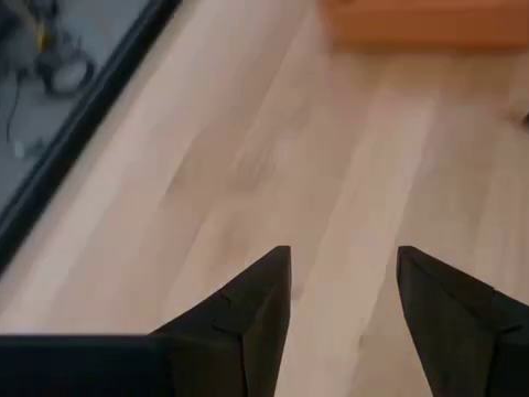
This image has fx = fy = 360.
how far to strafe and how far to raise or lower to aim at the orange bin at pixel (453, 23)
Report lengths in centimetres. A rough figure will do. right 9 cm and up 9 cm
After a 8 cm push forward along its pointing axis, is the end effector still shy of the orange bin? yes
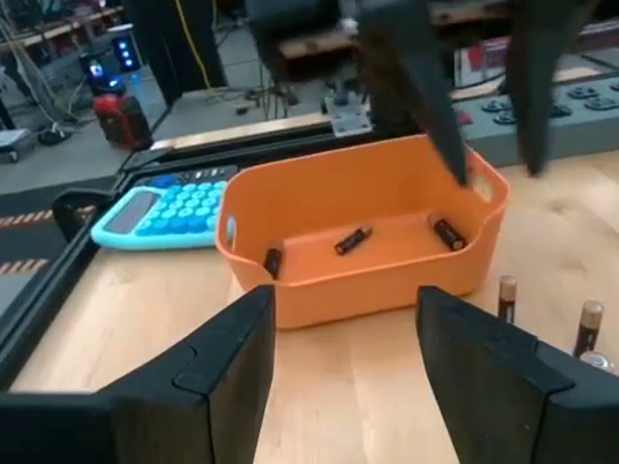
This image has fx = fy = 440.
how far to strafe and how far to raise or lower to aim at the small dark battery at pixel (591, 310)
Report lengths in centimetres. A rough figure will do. right 16 cm and down 9 cm
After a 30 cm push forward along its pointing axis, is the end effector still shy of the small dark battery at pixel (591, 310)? no
